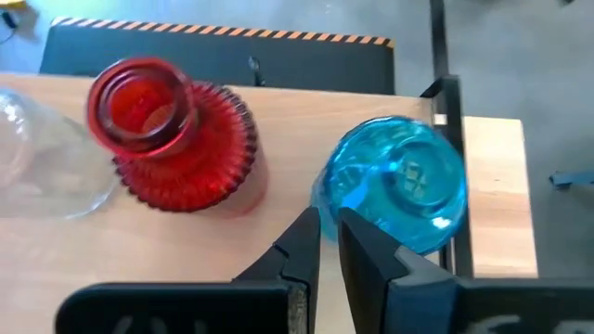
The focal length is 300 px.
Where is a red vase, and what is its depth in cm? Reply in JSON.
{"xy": [174, 124], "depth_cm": 8.5}
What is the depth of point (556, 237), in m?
1.197
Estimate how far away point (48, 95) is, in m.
0.209
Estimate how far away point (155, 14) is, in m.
1.312
